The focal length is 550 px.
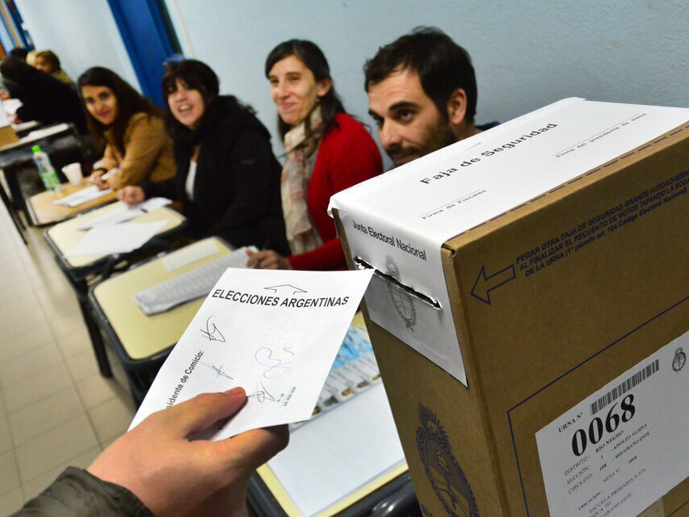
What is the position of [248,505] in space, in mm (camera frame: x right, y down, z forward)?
(-193, 495, 1103)

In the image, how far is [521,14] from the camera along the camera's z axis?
4.14ft

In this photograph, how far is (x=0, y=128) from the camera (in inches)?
209

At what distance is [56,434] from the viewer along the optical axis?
2660mm

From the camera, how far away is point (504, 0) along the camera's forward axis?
4.23 feet

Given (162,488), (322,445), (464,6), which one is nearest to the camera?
(162,488)

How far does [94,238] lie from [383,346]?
227 cm

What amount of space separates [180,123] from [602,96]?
2.12 meters

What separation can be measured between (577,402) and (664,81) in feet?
2.64

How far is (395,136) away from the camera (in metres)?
1.42

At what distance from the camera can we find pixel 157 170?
11.4 feet

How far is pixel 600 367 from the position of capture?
0.52 metres

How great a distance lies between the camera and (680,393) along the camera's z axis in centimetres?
60

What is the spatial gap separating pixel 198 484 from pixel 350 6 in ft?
5.72

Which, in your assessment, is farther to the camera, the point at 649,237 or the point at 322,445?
the point at 322,445

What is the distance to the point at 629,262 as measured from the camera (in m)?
0.51

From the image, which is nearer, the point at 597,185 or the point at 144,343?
the point at 597,185

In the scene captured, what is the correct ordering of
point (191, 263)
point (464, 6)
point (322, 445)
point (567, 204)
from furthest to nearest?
point (191, 263) → point (464, 6) → point (322, 445) → point (567, 204)

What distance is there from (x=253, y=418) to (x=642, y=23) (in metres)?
1.01

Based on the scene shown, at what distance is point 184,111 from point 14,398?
188cm

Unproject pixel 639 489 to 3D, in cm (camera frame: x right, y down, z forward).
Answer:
(32, 25, 59)

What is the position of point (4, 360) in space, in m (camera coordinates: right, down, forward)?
(-2.15, 0.65, 3.48)

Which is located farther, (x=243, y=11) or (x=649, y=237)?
(x=243, y=11)
